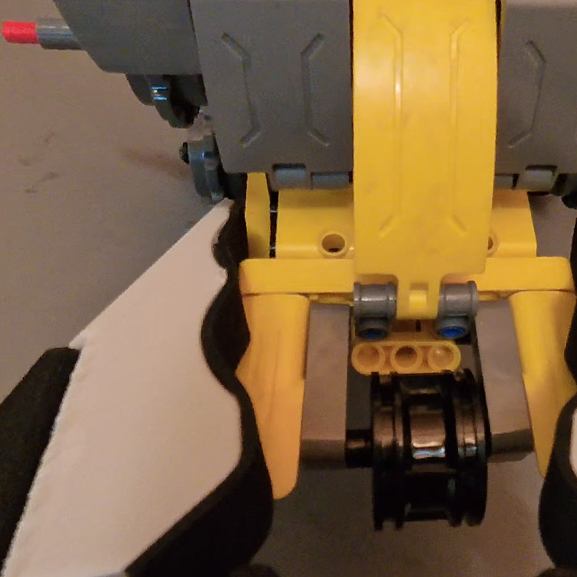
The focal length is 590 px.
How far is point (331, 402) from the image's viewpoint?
0.361 ft

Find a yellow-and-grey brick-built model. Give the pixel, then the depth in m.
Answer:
(415, 53), 0.091 m

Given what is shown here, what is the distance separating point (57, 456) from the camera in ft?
0.269

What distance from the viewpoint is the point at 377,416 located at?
0.110 m

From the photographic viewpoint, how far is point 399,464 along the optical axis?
0.352ft

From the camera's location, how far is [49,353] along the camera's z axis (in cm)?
9.9

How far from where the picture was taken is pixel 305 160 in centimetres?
11.3
